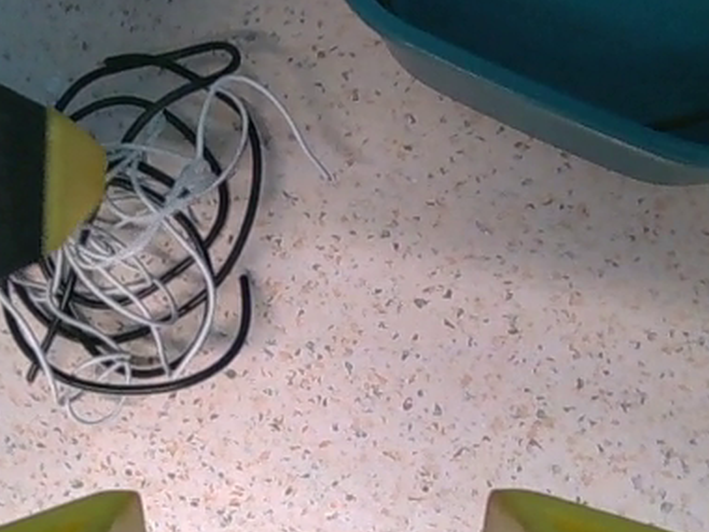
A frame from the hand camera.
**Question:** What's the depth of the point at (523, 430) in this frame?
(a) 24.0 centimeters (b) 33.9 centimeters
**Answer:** a

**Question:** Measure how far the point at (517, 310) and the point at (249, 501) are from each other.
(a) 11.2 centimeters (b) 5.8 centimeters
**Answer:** a

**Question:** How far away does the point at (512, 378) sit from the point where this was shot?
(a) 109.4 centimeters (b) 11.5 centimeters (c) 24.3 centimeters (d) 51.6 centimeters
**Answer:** c

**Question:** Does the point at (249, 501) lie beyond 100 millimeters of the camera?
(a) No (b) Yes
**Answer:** b

